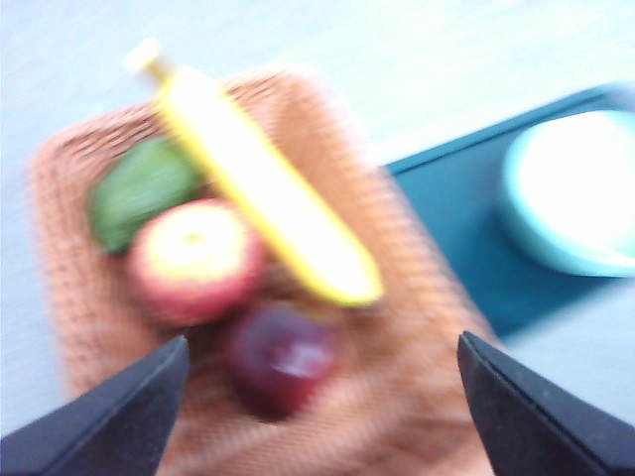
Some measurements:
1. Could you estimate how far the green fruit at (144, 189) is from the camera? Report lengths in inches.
About 10.8 inches
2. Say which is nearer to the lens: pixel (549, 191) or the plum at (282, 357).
The plum at (282, 357)
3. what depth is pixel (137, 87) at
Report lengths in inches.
About 15.7 inches
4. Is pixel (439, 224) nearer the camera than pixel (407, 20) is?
Yes
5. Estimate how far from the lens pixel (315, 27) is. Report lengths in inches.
About 17.6 inches
